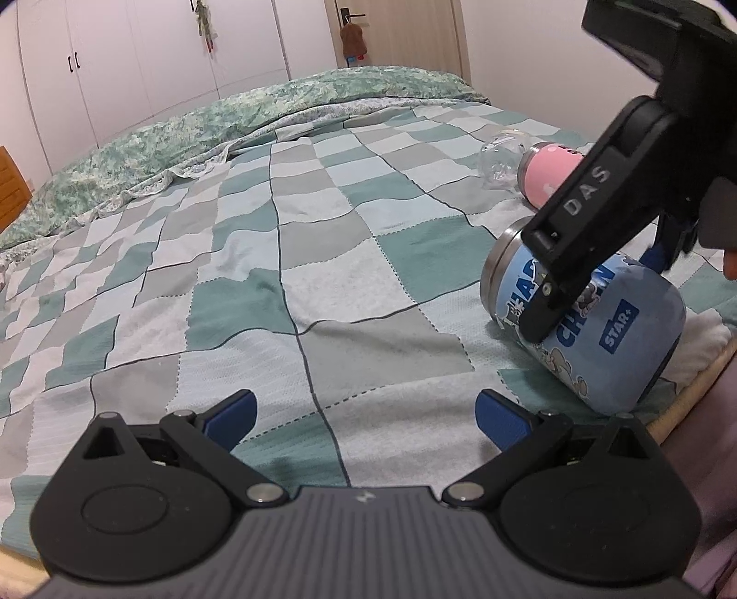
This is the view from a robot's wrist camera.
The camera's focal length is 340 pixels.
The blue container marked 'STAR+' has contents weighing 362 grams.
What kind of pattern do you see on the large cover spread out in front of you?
green, grey and white patchwork
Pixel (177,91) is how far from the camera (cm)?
Approximately 147.9 cm
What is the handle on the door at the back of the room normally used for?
opening and closing the door
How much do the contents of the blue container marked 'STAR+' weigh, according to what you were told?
The contents of the blue container weigh 362 grams.
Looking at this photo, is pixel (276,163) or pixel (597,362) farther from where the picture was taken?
Pixel (276,163)
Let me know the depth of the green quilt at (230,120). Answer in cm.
Approximately 80.8 cm
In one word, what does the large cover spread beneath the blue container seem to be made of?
Fabric
